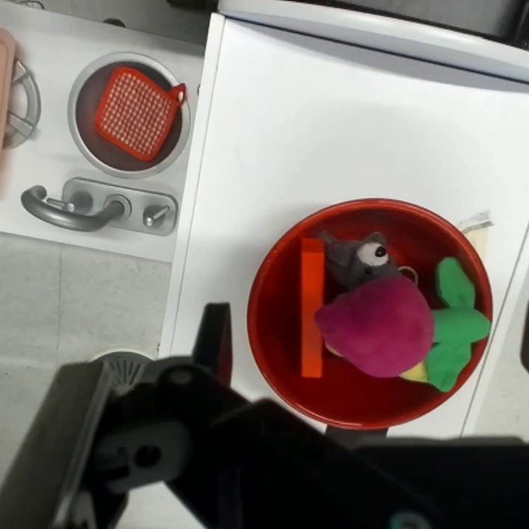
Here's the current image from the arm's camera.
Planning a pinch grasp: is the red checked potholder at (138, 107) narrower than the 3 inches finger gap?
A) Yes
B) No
B
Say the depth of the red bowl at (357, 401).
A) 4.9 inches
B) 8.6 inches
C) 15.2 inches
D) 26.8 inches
C
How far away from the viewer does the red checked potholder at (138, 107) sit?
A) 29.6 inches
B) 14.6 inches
A
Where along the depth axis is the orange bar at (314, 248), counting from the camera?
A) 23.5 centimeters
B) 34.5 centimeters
B
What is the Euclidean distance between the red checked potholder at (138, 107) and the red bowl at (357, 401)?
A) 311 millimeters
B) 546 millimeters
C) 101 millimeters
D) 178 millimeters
B
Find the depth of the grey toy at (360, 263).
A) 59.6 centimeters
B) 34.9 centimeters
B
